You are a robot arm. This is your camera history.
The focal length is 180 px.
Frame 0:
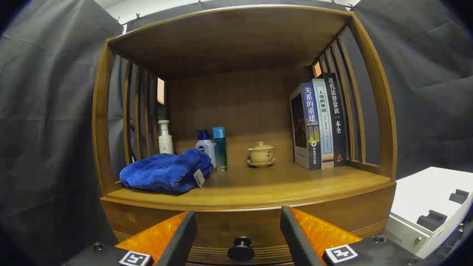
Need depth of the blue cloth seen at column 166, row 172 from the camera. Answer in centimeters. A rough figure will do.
Approx. 32cm.

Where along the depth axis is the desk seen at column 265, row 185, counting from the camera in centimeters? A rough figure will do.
Approx. 36cm.

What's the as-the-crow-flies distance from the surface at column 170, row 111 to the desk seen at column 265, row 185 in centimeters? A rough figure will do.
Approx. 52cm.

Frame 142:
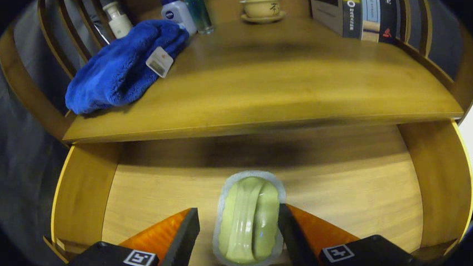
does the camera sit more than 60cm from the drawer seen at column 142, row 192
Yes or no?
No.

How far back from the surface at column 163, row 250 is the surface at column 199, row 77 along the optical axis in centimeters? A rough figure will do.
Approx. 12cm.

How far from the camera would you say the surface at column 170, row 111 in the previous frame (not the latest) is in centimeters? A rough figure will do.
Approx. 69cm.

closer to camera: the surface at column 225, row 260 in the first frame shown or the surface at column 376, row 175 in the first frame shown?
The surface at column 225, row 260 in the first frame shown.

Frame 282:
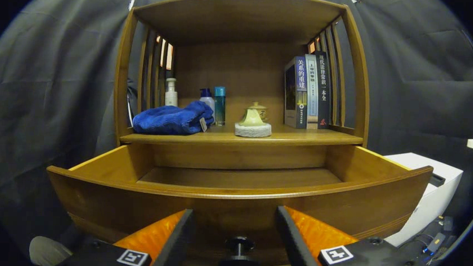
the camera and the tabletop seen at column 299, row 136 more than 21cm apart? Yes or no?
Yes.

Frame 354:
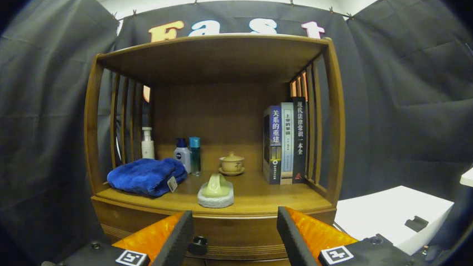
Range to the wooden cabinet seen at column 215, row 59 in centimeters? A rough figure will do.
Approx. 45cm.

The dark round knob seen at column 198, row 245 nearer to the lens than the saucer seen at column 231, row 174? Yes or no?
Yes.

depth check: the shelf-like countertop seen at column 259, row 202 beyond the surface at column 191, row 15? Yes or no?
No.

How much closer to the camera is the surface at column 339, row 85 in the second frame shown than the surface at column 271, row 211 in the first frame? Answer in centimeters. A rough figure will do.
11cm.

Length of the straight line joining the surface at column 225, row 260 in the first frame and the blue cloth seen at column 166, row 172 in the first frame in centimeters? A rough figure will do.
Approx. 22cm.

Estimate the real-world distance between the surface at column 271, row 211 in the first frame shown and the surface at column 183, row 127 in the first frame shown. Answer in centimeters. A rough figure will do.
Approx. 53cm.

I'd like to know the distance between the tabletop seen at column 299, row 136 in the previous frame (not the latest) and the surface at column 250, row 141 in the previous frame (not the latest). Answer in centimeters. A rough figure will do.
Approx. 12cm.

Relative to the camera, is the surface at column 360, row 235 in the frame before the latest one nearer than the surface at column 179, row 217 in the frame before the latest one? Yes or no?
No.

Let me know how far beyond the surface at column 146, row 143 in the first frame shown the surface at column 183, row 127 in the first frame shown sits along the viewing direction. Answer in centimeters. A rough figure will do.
Approx. 18cm.

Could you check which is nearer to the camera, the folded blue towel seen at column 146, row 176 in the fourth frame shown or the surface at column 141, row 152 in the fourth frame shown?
The folded blue towel seen at column 146, row 176 in the fourth frame shown.

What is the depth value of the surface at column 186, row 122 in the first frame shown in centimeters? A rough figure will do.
Approx. 68cm.

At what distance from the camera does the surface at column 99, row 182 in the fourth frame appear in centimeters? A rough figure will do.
Approx. 37cm.

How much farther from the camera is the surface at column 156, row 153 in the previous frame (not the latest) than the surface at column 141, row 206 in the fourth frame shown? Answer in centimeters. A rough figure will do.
17cm.

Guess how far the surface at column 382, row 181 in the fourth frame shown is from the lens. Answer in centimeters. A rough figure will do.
Approx. 93cm.

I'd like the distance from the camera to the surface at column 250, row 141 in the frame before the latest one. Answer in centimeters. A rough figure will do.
Approx. 36cm.

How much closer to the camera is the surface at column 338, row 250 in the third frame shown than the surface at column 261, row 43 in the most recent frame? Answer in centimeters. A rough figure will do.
30cm.

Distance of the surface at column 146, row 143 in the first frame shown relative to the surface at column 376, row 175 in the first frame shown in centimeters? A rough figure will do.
Approx. 60cm.

